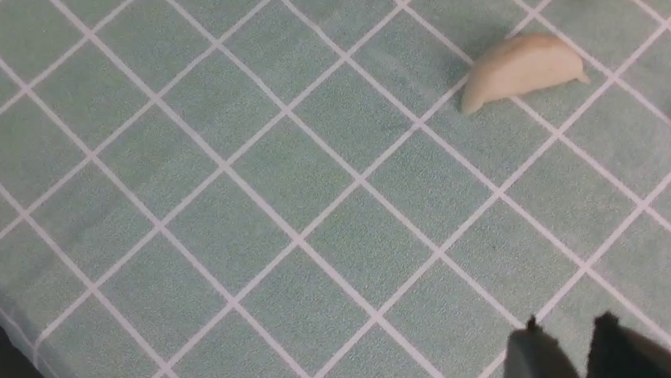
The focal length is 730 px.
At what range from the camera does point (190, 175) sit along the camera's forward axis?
1.101 ft

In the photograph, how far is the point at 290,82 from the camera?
352 mm

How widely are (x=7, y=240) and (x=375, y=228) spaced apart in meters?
0.167

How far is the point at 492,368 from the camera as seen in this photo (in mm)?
314

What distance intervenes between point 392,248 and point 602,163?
10.4cm

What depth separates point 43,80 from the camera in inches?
13.72

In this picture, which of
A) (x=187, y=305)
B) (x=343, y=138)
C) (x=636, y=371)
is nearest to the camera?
(x=636, y=371)

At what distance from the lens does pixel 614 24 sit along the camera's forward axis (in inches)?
14.47

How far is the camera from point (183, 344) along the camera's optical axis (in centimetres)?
31.1

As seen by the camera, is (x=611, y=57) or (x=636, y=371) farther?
(x=611, y=57)

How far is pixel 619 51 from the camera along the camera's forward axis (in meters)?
0.363

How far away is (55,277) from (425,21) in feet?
0.699

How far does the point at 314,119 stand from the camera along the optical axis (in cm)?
34.7

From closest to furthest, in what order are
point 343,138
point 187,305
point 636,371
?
point 636,371, point 187,305, point 343,138

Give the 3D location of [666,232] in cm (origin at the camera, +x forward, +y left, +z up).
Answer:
(33.6, -14.6, -1.9)

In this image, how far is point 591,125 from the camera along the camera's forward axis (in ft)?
1.149

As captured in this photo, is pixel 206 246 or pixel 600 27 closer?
pixel 206 246

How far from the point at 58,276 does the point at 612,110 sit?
10.46 inches

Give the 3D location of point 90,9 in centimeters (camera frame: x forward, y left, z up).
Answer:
(36.1, 12.3, 9.0)

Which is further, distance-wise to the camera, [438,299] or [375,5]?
[375,5]

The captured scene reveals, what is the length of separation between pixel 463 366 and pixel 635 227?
0.329 ft

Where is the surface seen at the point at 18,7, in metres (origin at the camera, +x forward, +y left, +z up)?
(0.360, 0.160, 0.091)

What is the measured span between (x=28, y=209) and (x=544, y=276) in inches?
9.22
